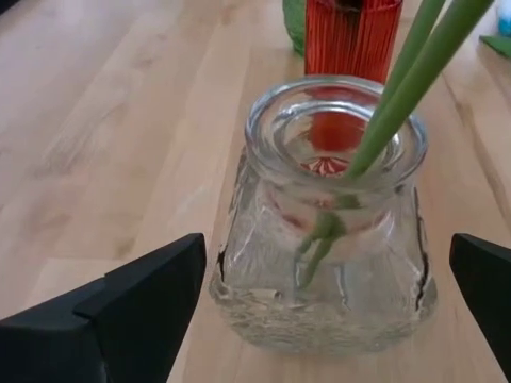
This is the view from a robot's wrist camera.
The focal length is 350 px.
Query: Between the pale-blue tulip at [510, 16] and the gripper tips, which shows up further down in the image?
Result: the gripper tips
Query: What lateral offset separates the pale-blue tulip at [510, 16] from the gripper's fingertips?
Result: 213 mm to the right
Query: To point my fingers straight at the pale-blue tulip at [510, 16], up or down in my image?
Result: up
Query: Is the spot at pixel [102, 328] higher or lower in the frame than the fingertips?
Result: lower
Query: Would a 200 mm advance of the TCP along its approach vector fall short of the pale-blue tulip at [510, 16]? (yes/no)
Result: yes
